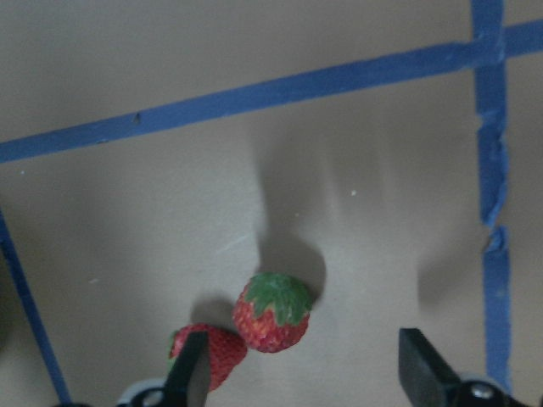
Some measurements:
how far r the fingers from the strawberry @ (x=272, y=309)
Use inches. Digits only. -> 0.9
